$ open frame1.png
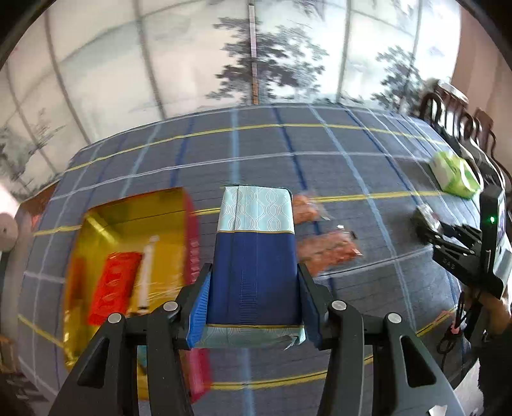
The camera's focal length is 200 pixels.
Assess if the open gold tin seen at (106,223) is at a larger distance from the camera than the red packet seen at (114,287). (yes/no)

Yes.

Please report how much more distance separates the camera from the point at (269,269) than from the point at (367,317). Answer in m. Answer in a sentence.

The distance from the camera to the point at (269,269) exceeds that to the point at (367,317) by 0.039m.

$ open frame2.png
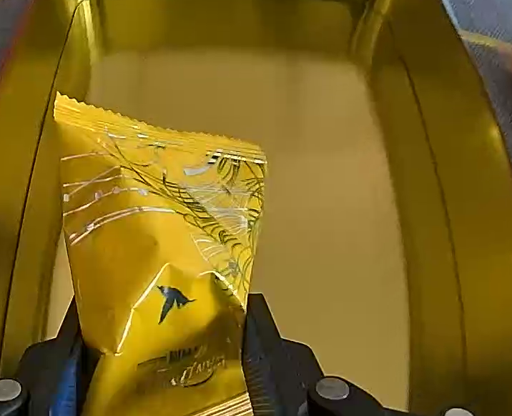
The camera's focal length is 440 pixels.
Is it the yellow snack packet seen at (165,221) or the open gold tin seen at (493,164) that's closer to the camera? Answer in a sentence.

Depth-wise, of the yellow snack packet seen at (165,221) and the open gold tin seen at (493,164), the nearer is the yellow snack packet.

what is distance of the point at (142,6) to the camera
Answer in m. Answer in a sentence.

From the viewpoint of this photo, the point at (142,6) is 0.207m away.

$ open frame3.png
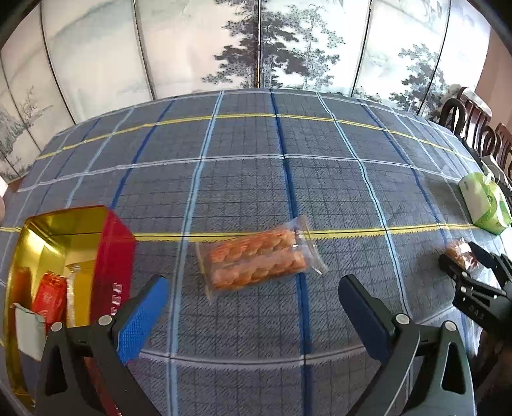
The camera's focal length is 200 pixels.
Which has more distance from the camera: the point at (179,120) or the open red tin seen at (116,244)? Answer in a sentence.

Between the point at (179,120) and the open red tin seen at (116,244), the one that lies farther from the camera is the point at (179,120).

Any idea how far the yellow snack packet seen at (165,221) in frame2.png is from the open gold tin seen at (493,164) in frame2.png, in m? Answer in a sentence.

The actual distance between the yellow snack packet seen at (165,221) in frame2.png and the open gold tin seen at (493,164) in frame2.png is close to 0.118m.

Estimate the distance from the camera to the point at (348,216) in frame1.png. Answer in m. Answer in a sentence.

In camera coordinates, the point at (348,216) in frame1.png has a depth of 0.250m.

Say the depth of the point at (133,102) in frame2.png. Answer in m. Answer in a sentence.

The estimated depth of the point at (133,102) in frame2.png from the camera is 0.182m.

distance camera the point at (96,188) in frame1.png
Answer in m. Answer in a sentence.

The distance between the lens and the point at (96,188) in frame1.png is 0.312m.

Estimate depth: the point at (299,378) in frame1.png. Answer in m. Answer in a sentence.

From where the picture was taken, the point at (299,378) in frame1.png is about 0.142m away.

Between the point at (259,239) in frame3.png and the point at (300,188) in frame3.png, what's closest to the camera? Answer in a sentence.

Out of the point at (259,239) in frame3.png and the point at (300,188) in frame3.png, closest to the camera is the point at (259,239) in frame3.png.

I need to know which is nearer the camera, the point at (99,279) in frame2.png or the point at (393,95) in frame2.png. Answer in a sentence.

The point at (99,279) in frame2.png and the point at (393,95) in frame2.png differ in depth, and the closer of them is the point at (99,279) in frame2.png.

